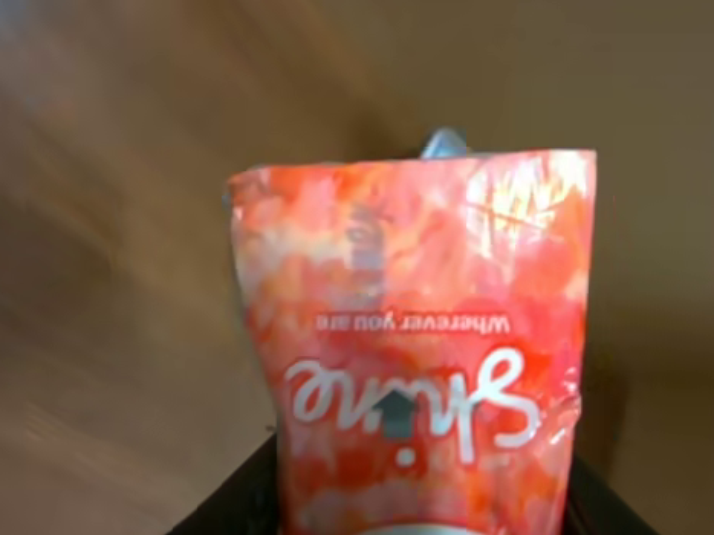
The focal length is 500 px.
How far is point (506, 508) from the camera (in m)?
0.065
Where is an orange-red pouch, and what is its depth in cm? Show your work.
Position in the image: (416, 352)
Opposite edges: (254, 340), (584, 340)
Span in the image = 584 - 254 = 330 px
Real span: about 4.7 cm
Depth = focal length * real span / span in the image = 500 * 4.7 / 330 = 7.1 cm
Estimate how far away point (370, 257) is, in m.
0.067
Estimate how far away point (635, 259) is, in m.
0.771
